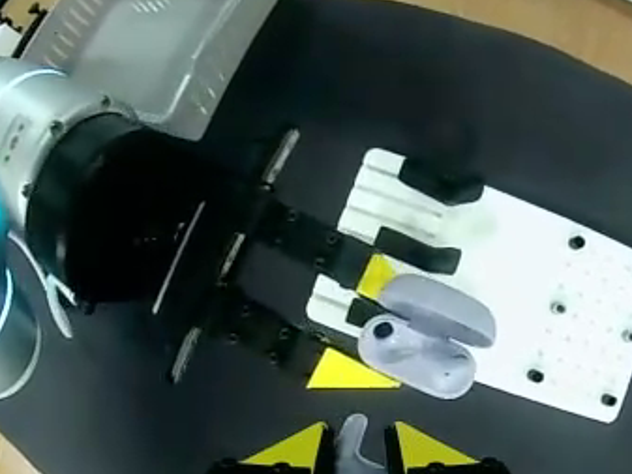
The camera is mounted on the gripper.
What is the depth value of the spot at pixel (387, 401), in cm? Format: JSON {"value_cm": 30.3}
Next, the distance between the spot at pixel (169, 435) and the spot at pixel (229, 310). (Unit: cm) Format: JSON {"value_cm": 25.0}
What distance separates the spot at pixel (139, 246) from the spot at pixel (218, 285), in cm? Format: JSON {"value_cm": 4.4}
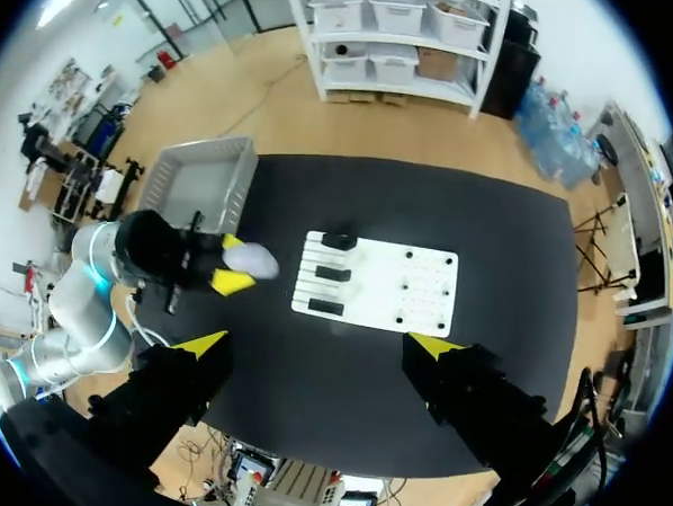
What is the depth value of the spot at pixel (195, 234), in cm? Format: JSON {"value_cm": 25.5}
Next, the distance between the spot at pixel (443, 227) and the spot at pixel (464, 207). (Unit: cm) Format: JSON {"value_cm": 6.9}
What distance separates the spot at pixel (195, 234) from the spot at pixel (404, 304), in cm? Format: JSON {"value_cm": 35.1}
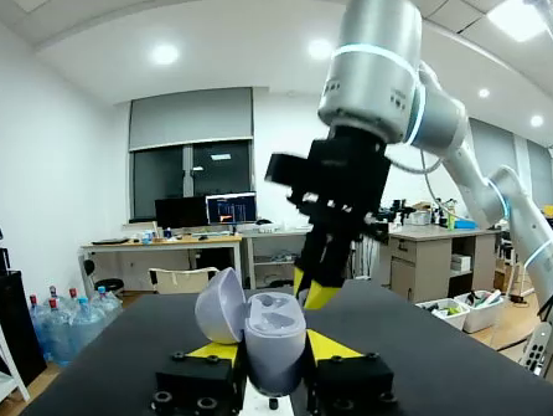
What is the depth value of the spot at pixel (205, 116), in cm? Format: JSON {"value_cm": 288.7}
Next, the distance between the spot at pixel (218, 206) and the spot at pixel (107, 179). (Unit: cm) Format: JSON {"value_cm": 150.4}
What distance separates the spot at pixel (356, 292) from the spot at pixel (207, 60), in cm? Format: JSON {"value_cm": 247.1}
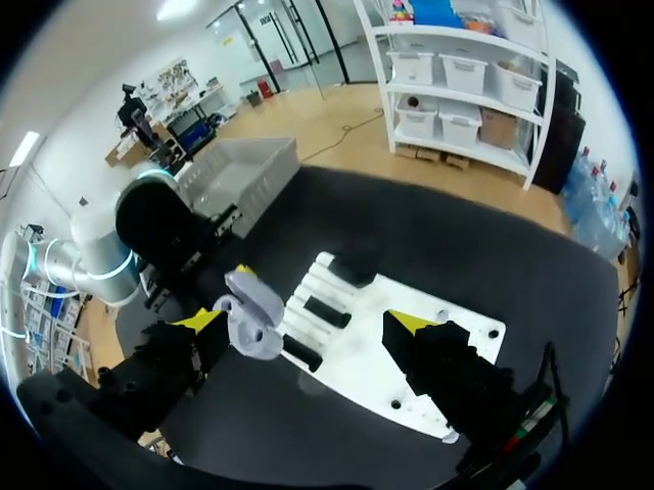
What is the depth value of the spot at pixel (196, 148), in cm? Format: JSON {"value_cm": 321.0}
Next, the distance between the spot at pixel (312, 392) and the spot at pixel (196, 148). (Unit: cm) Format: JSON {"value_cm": 406.2}
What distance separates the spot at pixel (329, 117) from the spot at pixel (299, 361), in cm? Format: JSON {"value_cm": 255.9}
